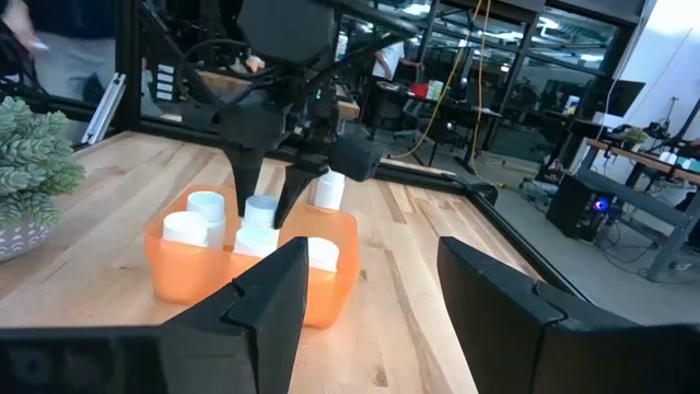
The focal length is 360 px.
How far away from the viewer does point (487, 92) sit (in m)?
3.867

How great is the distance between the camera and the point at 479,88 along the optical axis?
144.19 inches

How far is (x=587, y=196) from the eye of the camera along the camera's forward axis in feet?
9.052

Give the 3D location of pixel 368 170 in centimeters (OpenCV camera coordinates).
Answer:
(1.9, -2.3, 31.7)

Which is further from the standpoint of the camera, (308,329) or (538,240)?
(538,240)

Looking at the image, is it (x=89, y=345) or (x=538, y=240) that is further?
(x=538, y=240)

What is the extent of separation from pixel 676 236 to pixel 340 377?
10.254ft

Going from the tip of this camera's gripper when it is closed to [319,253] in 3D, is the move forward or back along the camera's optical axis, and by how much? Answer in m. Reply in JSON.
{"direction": "forward", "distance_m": 0.203}

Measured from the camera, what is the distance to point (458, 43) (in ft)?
12.004

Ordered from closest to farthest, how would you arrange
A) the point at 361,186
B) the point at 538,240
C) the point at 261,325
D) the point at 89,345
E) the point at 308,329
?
1. the point at 89,345
2. the point at 261,325
3. the point at 308,329
4. the point at 361,186
5. the point at 538,240

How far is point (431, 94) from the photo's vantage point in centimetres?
348.8

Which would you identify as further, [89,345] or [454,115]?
[454,115]

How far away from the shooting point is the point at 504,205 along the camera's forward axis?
3.301 metres

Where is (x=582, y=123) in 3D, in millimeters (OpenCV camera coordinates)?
(2097, -654, 3146)

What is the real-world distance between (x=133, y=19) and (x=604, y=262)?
309.2cm

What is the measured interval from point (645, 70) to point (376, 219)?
14.985ft

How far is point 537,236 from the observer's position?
276.4 cm

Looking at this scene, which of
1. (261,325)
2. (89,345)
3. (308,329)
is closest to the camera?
(89,345)

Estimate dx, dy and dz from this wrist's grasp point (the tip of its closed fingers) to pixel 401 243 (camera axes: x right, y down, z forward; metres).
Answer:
(0.070, 0.050, 0.416)

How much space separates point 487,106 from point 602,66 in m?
1.385

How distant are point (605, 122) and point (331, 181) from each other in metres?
3.477

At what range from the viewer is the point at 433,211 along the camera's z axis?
68.0 centimetres

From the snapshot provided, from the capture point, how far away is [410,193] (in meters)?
0.752

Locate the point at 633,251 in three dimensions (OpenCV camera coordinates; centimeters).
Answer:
(234.9, 44.6, 288.6)

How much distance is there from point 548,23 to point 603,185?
2083 millimetres

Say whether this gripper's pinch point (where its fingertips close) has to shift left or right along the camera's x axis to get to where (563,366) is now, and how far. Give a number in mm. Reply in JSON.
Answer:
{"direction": "right", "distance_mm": 24}

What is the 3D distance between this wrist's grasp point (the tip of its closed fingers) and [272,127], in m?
0.185
